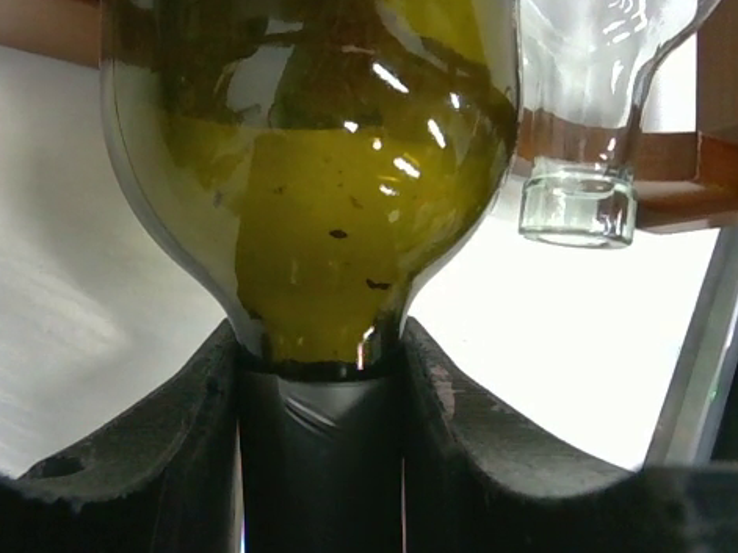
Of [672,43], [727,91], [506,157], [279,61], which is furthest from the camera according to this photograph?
[727,91]

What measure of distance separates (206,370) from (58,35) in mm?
84

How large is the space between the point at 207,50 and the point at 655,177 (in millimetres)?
155

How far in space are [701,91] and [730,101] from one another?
12 millimetres

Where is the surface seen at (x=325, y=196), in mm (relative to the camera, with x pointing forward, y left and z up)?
(95, 6, 11)

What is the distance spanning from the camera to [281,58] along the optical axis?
9.0 centimetres

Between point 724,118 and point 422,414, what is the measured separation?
173mm

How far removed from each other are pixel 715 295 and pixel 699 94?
80 mm

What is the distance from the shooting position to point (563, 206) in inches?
7.32

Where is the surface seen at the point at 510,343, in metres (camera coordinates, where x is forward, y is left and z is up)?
(0.215, -0.043, -0.021)

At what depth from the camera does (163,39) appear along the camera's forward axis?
9.3 centimetres

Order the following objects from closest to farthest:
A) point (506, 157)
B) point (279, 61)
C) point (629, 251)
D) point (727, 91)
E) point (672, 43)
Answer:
point (279, 61) < point (506, 157) < point (672, 43) < point (727, 91) < point (629, 251)

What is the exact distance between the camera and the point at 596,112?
18.7 cm

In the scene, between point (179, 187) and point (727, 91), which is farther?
point (727, 91)

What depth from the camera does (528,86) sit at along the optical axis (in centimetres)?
19.2

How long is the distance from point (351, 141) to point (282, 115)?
0.033 feet

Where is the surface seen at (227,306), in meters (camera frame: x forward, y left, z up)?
(0.109, 0.023, -0.005)

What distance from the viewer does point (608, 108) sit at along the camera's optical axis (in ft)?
0.613

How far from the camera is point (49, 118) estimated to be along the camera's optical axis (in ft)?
0.506

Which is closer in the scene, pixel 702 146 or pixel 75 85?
pixel 75 85

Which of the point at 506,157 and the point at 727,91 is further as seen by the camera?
the point at 727,91

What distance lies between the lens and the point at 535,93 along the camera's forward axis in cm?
19.2

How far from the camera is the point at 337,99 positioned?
3.61 inches
